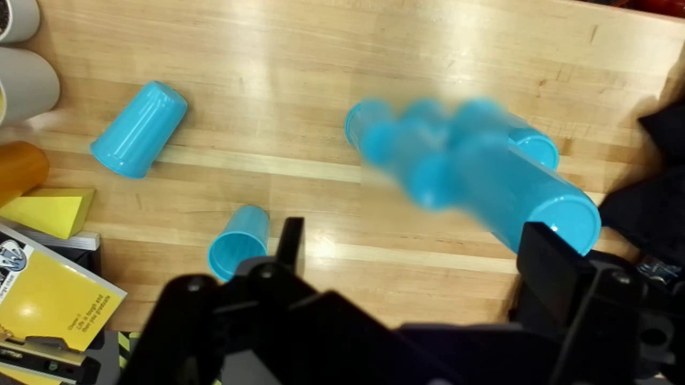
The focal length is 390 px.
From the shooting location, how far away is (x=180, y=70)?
52.7cm

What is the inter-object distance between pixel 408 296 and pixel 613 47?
1.557 feet

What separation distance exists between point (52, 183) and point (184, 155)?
0.199 metres

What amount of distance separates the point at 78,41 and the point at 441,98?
48.7cm

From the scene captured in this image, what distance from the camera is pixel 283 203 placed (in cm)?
59.3

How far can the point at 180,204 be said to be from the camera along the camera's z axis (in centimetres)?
58.7

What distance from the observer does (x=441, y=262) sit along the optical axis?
0.642 metres

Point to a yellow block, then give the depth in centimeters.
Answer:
(48, 210), 54.2 centimeters

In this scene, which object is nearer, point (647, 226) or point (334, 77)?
point (334, 77)

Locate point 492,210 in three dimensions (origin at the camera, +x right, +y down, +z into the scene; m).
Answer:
(0.102, 0.012, 0.270)

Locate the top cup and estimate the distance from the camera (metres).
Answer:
(570, 214), 0.236 metres

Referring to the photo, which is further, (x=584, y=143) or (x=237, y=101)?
(x=584, y=143)

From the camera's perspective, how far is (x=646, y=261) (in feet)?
2.098

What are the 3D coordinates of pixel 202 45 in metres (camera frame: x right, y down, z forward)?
(-0.185, -0.194, 0.518)

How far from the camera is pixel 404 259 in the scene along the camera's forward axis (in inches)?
25.05

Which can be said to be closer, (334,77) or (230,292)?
(230,292)

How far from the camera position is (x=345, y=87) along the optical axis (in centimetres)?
54.2

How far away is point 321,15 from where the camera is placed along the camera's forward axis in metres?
0.512

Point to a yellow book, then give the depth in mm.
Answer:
(63,291), 563 mm

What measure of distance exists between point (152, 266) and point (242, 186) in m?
0.200
